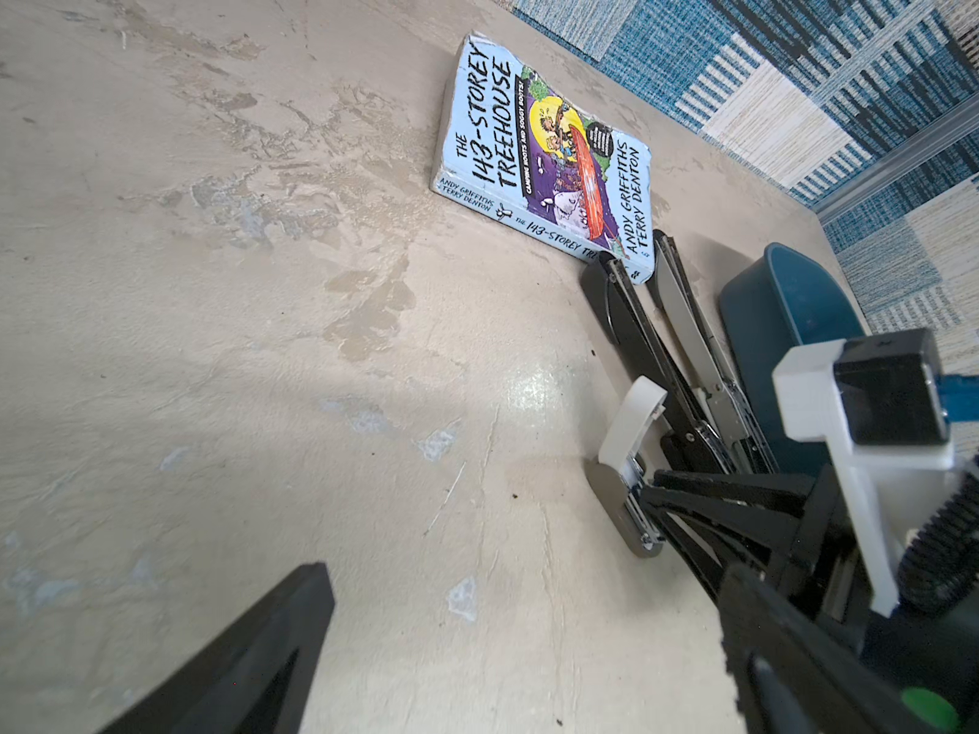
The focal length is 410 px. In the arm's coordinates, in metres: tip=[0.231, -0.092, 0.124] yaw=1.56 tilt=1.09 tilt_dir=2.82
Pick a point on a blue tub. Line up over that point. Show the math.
Blue tub: at (783, 304)
Spot straight below the gripper: (386, 605)
Offset right in the picture ≈ 0.293 m
Offset up in the picture ≈ 0.212 m
Picture right, in the arm's axes = (cos(yaw), sin(yaw)) = (cos(1.56), sin(1.56)) = (0.011, 1.000)
Picture up, in the arm's axes = (-sin(yaw), cos(yaw)) = (-1.000, 0.011)
Move = offset right × picture right + offset up × picture up = 0.293 × (0.011, 1.000) + 0.212 × (-1.000, 0.011) = (-0.209, 0.295) m
New position = tip + move = (0.231, -0.092) + (-0.209, 0.295) = (0.022, 0.203) m
Distance to move = √((-0.209)² + 0.295²) = 0.362 m
Lined up before the move (within 0.02 m)? 0.362 ≥ 0.02, so no
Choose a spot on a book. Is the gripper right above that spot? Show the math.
Book: at (534, 164)
Spot straight below the gripper: (386, 605)
Offset right in the picture ≈ 0.062 m
Offset up in the picture ≈ 0.279 m
Picture right, in the arm's axes = (cos(yaw), sin(yaw)) = (cos(1.56), sin(1.56)) = (0.011, 1.000)
Picture up, in the arm's axes = (-sin(yaw), cos(yaw)) = (-1.000, 0.011)
Move = offset right × picture right + offset up × picture up = 0.062 × (0.011, 1.000) + 0.279 × (-1.000, 0.011) = (-0.278, 0.065) m
New position = tip + move = (0.231, -0.092) + (-0.278, 0.065) = (-0.047, -0.027) m
Distance to move = √((-0.278)² + 0.065²) = 0.285 m
Lined up (within 0.02 m)? 0.285 ≥ 0.02, so no
